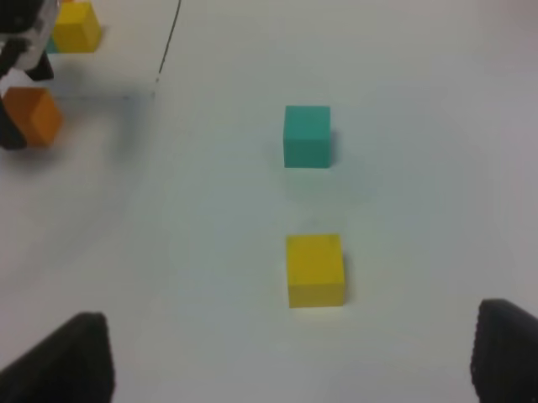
* **estimated width of the teal cube seen at (306, 135) (m):** 0.041
* **camera range to the teal cube seen at (306, 135) (m):** 0.432
